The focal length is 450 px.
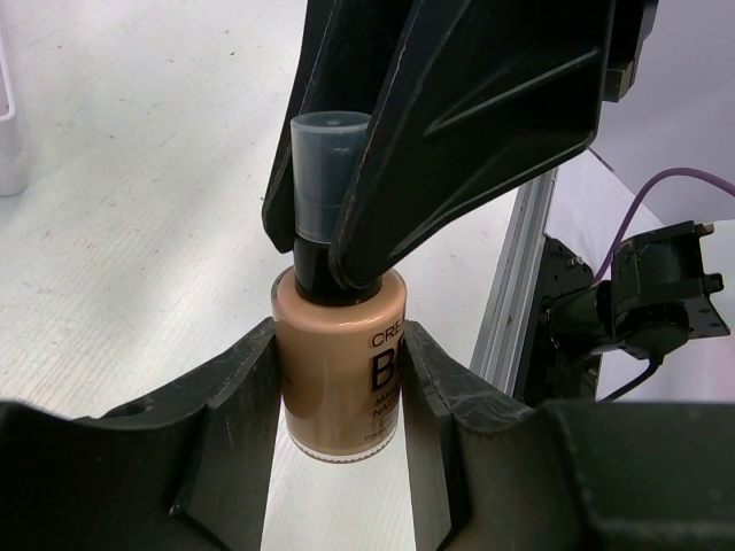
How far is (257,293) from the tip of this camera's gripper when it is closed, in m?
0.165

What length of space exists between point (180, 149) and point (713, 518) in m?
0.332

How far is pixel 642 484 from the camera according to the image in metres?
0.030

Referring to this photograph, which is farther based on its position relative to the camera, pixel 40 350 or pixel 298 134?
pixel 40 350

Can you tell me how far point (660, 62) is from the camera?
489 mm

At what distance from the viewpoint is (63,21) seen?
29.6 centimetres

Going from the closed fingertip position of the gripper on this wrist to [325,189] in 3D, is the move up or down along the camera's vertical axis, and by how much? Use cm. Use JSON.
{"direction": "up", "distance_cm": 3.7}

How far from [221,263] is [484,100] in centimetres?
23.0

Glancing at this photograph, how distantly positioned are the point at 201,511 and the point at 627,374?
1.720ft

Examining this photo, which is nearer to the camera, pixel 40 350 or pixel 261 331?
pixel 261 331

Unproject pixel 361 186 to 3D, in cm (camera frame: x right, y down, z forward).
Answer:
(0.0, -1.9, 9.4)

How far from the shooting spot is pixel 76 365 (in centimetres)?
23.7

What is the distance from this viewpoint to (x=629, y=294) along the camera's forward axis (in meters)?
0.339

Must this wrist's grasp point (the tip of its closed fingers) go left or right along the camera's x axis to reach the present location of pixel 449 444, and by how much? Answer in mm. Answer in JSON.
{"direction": "right", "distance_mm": 18}

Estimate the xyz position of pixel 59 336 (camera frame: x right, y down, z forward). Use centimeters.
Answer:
(-15.9, 3.0, 23.7)

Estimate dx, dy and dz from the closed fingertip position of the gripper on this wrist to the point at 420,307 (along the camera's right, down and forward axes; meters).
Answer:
(0.056, 0.005, 0.220)

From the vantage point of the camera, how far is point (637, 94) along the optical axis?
52.2 cm

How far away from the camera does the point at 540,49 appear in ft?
0.344

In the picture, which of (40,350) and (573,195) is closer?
(40,350)

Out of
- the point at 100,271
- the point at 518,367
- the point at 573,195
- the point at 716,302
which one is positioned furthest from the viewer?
the point at 573,195

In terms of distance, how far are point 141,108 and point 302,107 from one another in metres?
0.248

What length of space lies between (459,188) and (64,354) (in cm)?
22.8

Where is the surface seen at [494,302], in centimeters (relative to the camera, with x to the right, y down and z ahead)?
(12.5, 2.1, 41.4)

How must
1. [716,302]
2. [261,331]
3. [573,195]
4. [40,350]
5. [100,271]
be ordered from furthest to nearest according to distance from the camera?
[573,195] → [716,302] → [100,271] → [40,350] → [261,331]

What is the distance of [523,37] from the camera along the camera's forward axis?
102 mm

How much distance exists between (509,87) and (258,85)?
0.304 meters

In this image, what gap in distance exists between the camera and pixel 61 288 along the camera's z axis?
9.64 inches
